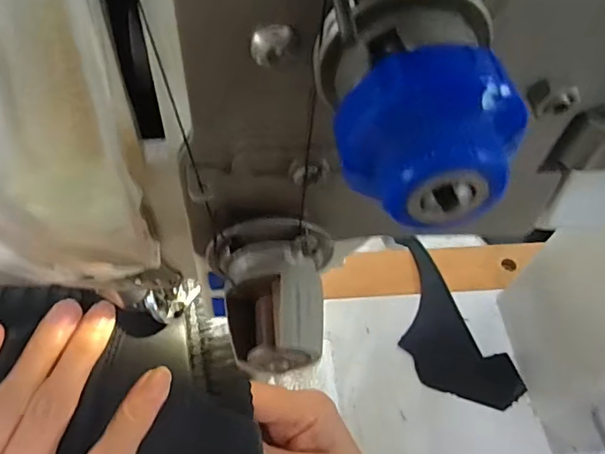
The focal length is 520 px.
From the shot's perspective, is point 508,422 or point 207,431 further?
point 508,422

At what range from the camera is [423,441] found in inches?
15.79

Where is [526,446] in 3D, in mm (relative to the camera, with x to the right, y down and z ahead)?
(171, 169, 410)

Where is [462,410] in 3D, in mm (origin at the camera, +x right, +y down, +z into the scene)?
(126, 146, 419)

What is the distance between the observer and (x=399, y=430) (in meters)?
0.404

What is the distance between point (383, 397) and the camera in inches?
16.45

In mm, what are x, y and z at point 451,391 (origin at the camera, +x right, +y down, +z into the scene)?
(120, 133, 427)

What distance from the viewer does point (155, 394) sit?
0.215 m

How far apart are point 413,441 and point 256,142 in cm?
32.4

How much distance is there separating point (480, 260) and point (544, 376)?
0.134m

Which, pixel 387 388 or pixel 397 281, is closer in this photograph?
pixel 387 388

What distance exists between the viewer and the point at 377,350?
439mm

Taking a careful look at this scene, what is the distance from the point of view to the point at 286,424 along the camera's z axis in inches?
9.72

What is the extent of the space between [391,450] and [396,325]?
104 mm

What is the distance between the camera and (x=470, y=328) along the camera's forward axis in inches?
18.11

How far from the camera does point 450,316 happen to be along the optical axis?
463mm

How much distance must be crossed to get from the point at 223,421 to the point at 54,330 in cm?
8.3

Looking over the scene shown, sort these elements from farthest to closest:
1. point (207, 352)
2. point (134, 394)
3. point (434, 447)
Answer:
point (434, 447) → point (207, 352) → point (134, 394)

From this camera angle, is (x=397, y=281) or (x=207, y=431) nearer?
(x=207, y=431)

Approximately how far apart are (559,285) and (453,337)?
99 mm

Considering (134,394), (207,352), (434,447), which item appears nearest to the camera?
(134,394)

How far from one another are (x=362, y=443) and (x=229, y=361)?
0.205 meters

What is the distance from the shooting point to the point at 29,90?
87 mm
